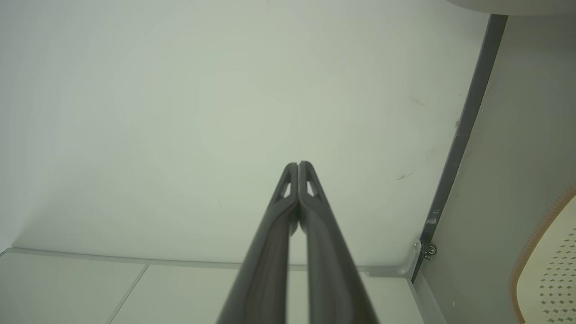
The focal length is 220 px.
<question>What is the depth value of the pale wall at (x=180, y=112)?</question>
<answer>Approximately 72.1 cm.</answer>
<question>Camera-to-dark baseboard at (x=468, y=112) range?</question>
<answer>Approximately 69.0 cm.</answer>
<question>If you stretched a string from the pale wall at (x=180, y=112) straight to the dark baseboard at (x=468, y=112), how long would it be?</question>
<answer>Approximately 92.6 cm.</answer>
